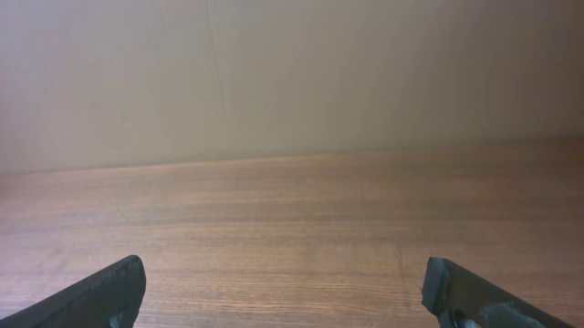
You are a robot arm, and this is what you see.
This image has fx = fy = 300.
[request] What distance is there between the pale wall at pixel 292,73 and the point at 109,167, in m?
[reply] 0.502 m
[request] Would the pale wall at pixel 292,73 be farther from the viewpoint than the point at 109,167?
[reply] no
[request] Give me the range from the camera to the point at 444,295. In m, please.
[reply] 0.085 m
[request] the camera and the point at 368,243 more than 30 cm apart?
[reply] yes
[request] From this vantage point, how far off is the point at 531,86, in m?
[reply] 0.551 m
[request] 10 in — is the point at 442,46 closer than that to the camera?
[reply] no
